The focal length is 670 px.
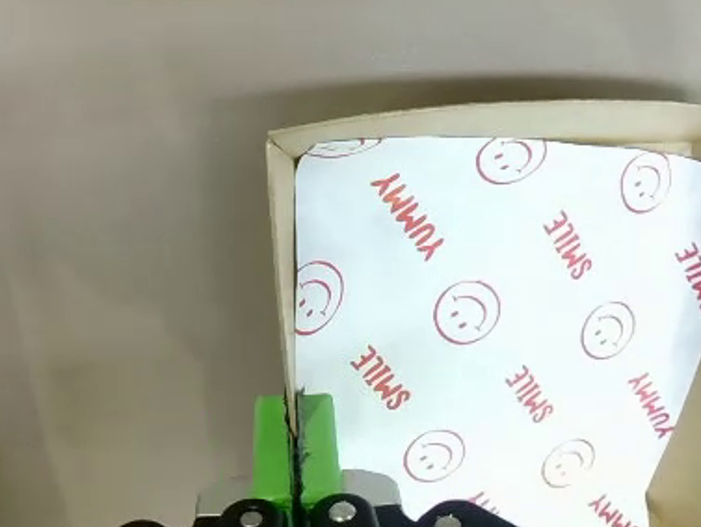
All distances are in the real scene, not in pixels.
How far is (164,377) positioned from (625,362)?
0.132 meters

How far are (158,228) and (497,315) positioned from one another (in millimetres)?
90

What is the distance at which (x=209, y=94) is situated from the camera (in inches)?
5.96

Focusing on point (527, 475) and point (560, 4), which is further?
point (527, 475)

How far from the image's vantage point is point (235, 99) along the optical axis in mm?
153

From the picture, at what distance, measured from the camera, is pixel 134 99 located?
0.149 meters

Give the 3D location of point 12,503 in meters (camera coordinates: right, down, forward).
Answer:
(-0.100, 0.073, 0.175)

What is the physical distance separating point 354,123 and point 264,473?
0.075 metres

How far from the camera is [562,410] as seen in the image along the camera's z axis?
0.190 meters

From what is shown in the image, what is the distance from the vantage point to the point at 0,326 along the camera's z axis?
0.160m

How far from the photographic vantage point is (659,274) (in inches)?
7.04

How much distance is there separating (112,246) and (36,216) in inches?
0.82

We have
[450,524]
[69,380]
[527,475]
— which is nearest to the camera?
[450,524]

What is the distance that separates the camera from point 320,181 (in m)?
0.156

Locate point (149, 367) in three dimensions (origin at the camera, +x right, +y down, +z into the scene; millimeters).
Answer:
(-52, 28, 169)

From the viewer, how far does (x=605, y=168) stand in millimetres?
165

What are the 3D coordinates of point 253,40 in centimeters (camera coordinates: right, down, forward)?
(-2.2, -5.2, 14.9)

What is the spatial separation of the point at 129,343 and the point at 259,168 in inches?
2.22

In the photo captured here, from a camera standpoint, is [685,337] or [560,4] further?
[685,337]

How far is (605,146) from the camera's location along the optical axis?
0.165 meters

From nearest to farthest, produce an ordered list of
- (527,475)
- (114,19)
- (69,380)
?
(114,19), (69,380), (527,475)

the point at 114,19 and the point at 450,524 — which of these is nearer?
the point at 450,524
